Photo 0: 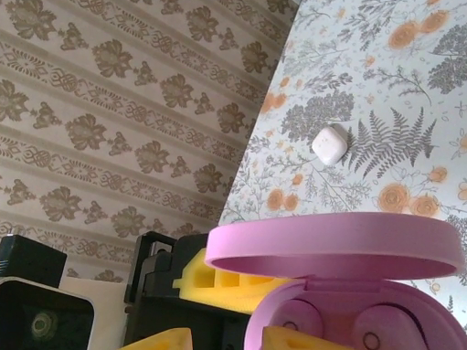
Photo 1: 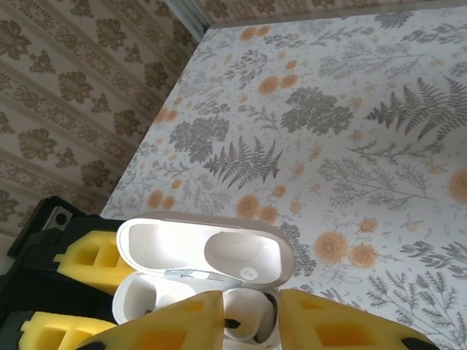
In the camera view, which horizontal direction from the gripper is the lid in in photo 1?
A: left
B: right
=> A
